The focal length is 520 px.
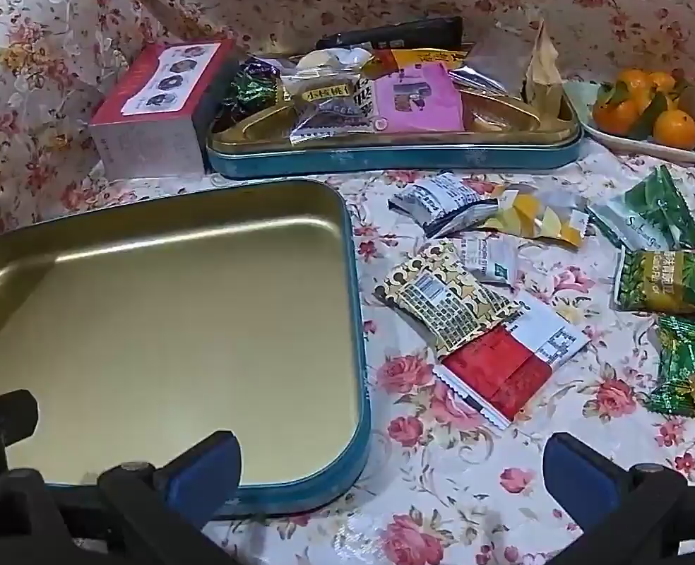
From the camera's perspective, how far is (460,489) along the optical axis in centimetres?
22.0

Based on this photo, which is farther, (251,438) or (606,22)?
(606,22)

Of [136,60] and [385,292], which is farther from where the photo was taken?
[136,60]

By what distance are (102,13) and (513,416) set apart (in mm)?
490

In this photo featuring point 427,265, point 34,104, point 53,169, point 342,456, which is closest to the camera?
point 342,456

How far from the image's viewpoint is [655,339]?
0.260 meters

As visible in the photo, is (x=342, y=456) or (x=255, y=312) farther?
(x=255, y=312)

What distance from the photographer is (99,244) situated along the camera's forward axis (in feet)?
1.191

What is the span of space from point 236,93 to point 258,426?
28.8cm

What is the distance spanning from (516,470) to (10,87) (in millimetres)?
438

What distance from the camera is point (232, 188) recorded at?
343 mm

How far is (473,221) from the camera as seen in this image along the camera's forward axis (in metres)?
0.333

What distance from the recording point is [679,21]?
39.0 cm

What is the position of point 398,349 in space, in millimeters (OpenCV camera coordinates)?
(27, 35, 278)

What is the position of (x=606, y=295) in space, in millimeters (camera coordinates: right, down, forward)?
(154, 7, 288)

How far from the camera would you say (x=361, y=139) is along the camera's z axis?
38.2 centimetres

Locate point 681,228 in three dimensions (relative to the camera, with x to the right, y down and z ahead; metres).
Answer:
(0.213, -0.038, 0.289)

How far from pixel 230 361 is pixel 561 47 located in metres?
0.441

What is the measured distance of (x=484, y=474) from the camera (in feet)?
0.733

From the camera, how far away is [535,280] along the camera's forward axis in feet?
0.993

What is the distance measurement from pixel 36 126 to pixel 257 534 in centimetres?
36.8

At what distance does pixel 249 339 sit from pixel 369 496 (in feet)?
0.379

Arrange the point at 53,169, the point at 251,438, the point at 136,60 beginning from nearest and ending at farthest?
the point at 251,438, the point at 53,169, the point at 136,60
